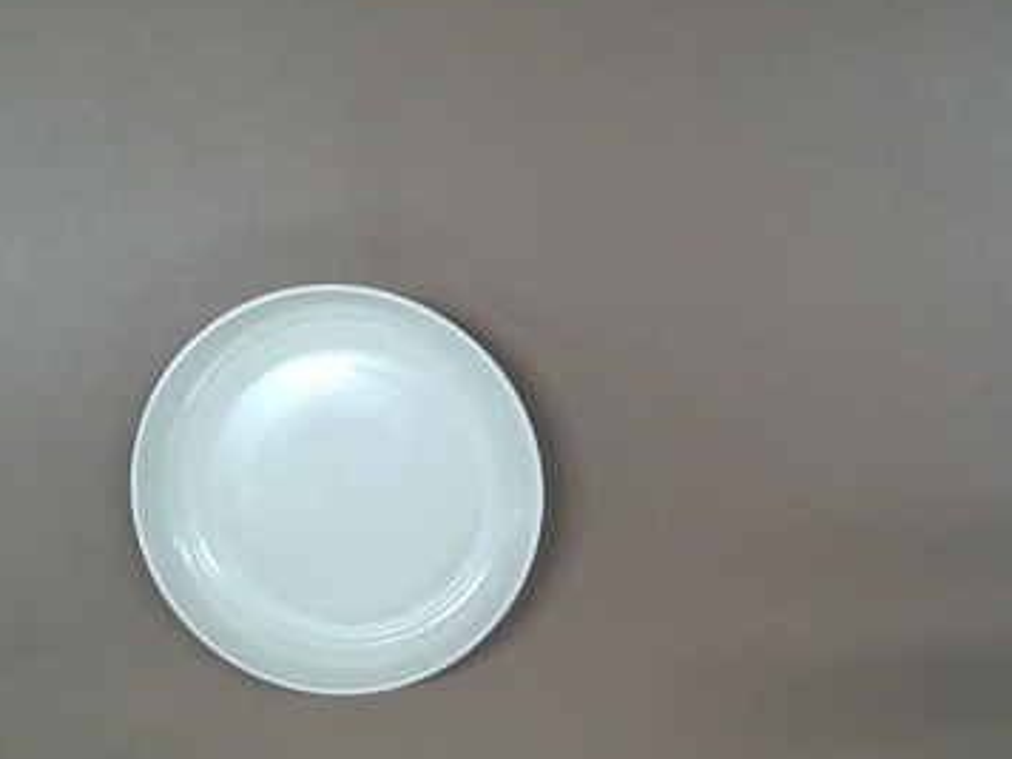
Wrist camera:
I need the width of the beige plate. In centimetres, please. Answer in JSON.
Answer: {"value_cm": 20.0}
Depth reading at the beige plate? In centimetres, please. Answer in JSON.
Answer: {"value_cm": 54.6}
